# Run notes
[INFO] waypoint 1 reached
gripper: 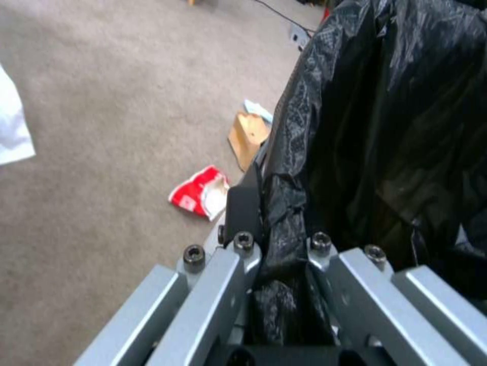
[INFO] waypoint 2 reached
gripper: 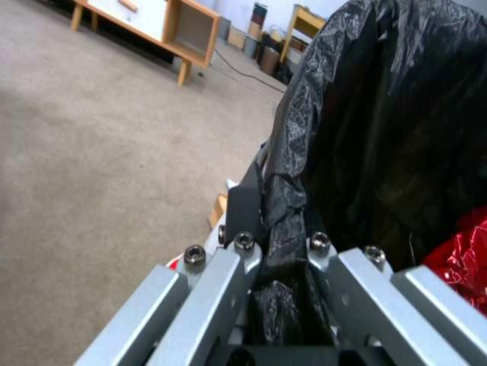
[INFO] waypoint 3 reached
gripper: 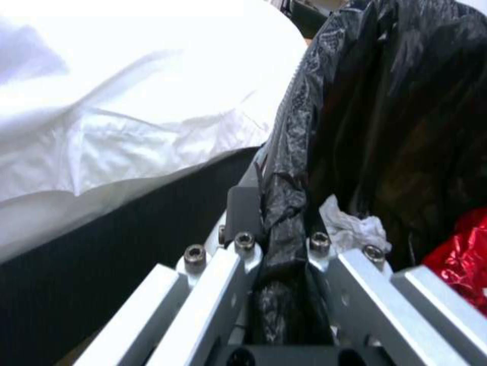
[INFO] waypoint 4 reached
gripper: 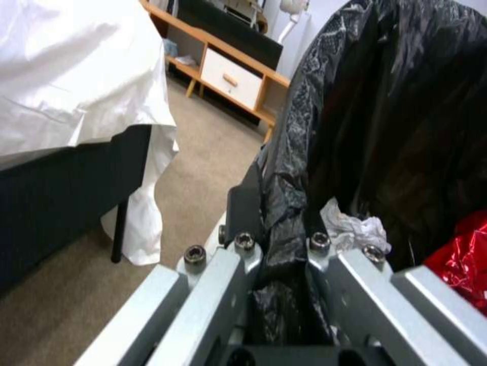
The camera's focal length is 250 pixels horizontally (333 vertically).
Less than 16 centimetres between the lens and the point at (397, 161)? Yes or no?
no
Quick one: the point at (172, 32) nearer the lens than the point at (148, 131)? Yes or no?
no
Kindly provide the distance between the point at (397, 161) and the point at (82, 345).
about 66 centimetres
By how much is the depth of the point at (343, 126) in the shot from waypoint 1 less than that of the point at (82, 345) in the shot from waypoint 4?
37 centimetres
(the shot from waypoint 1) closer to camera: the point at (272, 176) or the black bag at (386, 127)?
the point at (272, 176)
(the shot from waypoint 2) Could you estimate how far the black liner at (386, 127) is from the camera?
about 18 centimetres
